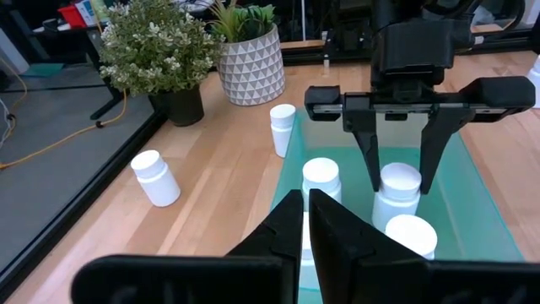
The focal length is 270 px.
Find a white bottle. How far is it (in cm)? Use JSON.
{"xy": [156, 180], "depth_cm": 34.7}
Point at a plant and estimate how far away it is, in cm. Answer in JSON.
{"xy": [160, 54], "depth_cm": 40.3}
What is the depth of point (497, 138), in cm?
37.7
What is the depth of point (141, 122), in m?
2.598
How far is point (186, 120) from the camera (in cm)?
52.3
